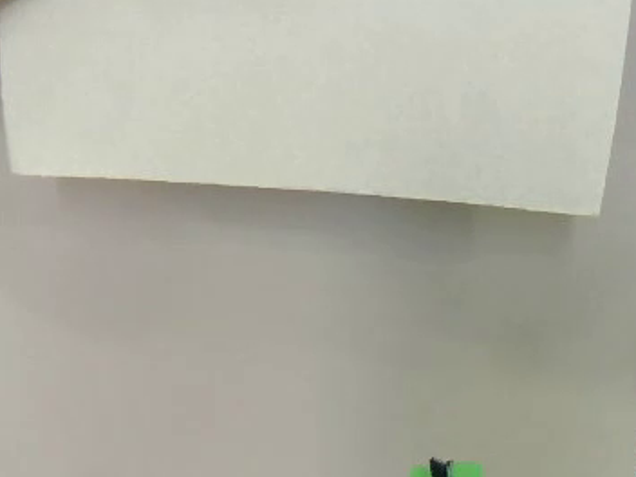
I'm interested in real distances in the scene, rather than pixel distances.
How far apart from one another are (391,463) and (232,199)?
0.205 meters

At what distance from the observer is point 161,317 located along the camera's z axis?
0.417 metres

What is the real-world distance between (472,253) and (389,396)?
0.108 metres

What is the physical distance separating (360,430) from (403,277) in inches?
4.22

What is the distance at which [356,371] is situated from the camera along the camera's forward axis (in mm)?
419

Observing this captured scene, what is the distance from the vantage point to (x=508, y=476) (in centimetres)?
42.6

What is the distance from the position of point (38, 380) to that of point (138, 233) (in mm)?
127

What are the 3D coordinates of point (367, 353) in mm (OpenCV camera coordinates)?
(32, 74, 417)

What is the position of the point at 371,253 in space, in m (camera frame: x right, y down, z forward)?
(0.033, 0.009, 0.411)

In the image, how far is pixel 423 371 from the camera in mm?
418

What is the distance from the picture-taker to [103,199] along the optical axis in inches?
16.14

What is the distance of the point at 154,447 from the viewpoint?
42.4 centimetres

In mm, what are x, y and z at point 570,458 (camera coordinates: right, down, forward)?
(179, 155, 424)

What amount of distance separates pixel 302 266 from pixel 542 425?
199 mm

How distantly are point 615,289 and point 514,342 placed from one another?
0.080m

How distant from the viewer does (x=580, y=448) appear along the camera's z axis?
1.387 feet

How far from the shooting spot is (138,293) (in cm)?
41.5

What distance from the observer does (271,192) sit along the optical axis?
40.8 centimetres
